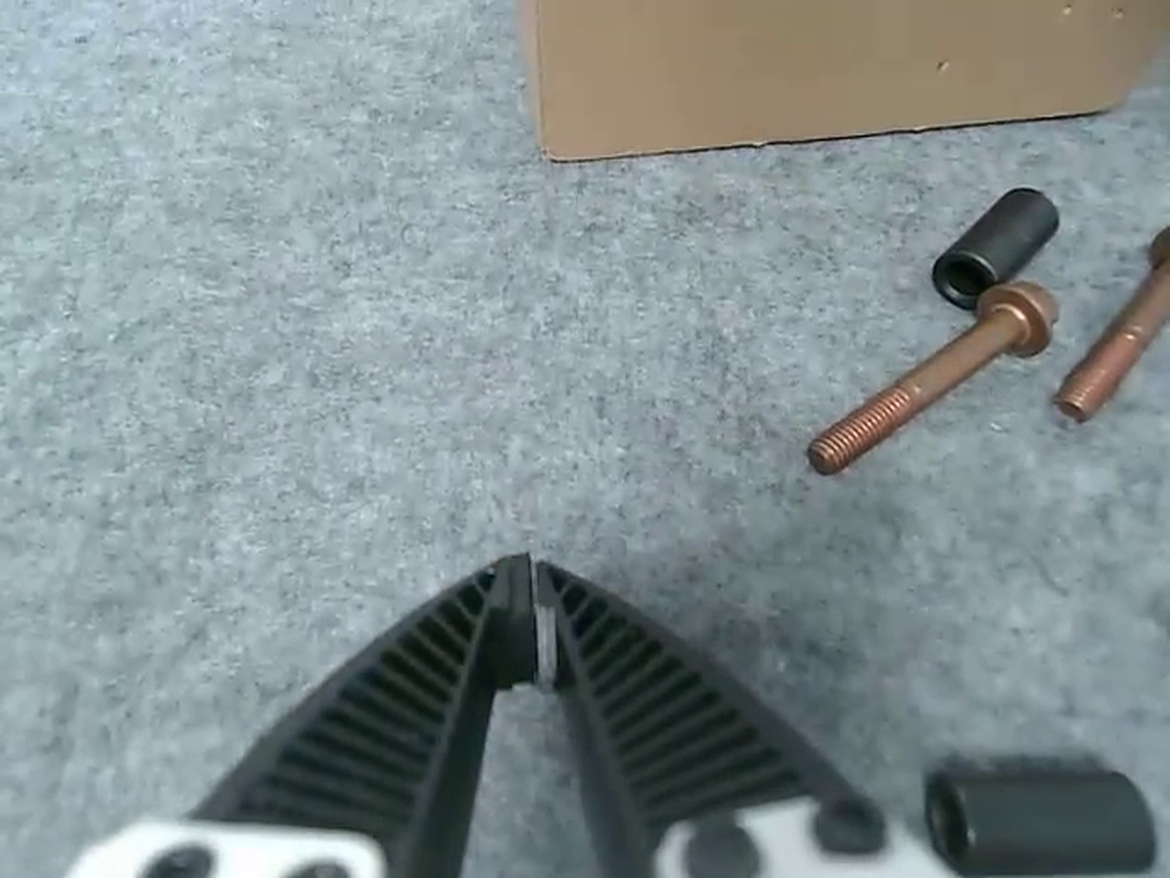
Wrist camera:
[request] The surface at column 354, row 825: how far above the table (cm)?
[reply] 8.7 cm
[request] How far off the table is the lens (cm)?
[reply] 17.6 cm
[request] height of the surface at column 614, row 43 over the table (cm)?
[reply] 4.2 cm
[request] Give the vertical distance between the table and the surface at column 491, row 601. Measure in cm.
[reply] 6.3 cm
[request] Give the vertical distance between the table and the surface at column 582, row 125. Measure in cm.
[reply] 1.7 cm
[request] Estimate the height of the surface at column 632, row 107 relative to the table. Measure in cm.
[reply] 2.2 cm
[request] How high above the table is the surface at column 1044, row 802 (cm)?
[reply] 1.6 cm
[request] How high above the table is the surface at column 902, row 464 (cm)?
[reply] 0.0 cm
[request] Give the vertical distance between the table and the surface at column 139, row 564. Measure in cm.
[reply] 0.0 cm
